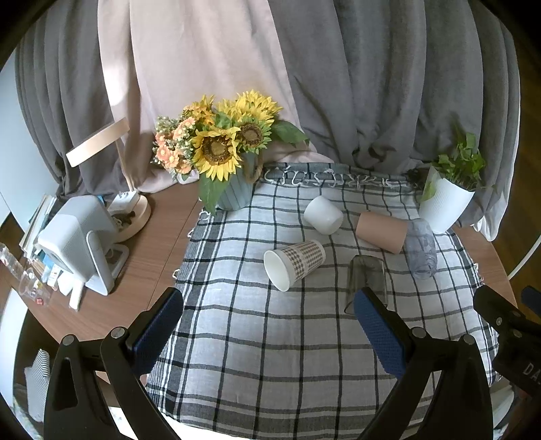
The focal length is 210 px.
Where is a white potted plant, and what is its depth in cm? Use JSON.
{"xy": [444, 208], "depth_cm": 36.5}
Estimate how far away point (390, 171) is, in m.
0.515
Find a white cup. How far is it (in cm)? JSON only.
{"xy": [322, 214], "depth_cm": 41.0}
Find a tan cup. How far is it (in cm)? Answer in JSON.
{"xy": [384, 231], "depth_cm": 36.8}
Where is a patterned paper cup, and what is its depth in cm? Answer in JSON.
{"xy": [288, 265], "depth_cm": 31.4}
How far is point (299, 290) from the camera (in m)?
0.353
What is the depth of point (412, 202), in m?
0.497
